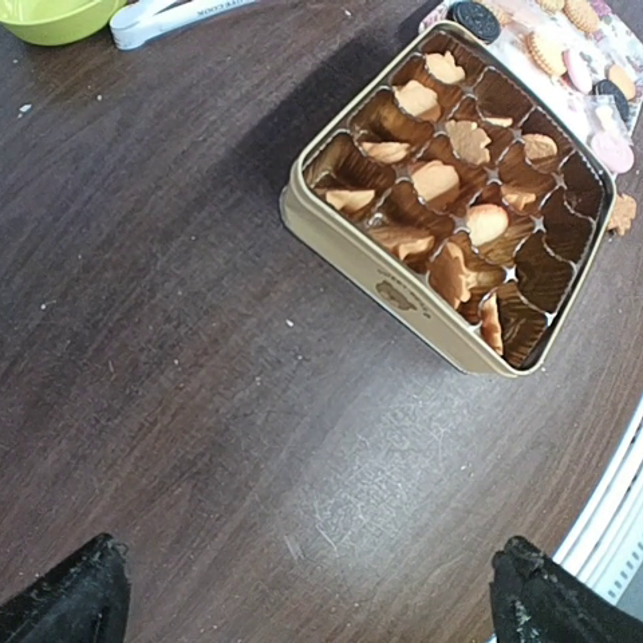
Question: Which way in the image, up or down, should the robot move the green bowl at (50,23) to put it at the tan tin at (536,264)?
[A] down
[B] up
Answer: A

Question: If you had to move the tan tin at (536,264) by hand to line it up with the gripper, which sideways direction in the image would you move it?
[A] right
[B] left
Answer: B

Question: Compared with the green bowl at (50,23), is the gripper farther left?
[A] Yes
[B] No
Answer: B

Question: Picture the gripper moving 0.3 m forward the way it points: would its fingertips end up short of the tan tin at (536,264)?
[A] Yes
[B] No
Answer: B

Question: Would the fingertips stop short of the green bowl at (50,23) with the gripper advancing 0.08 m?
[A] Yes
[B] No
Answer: A

